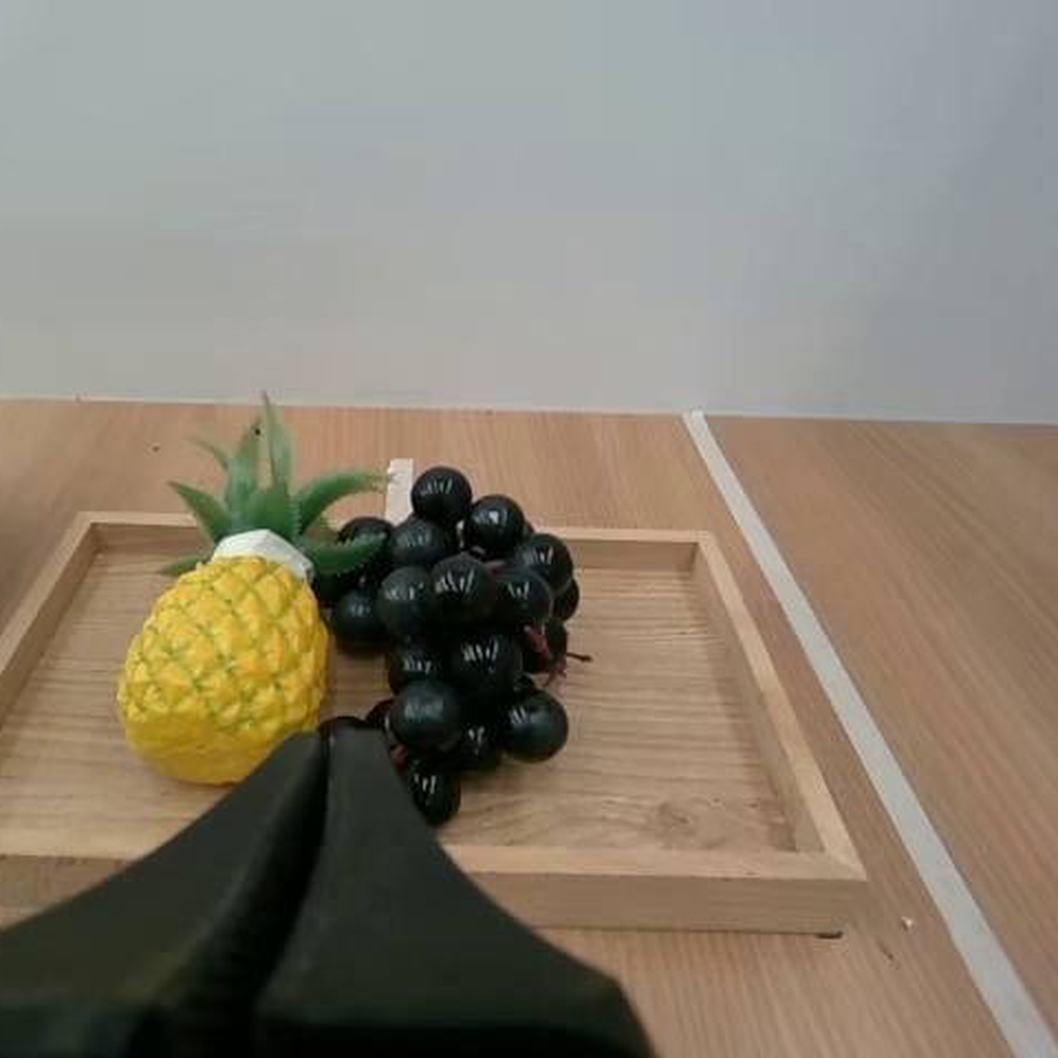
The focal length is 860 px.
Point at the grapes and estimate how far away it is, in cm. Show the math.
Position in the image: (461, 605)
Endpoints: (430, 574), (491, 609)
Size in the image = sqrt((491 - 430)**2 + (609 - 574)**2) = 70 px
Real size ~ 2.0 cm
Depth = focal length * real size / size in the image = 860 * 2.0 / 70 = 24.6 cm
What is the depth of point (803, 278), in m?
0.444
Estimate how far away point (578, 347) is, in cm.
46.7
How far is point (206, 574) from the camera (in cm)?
25.1
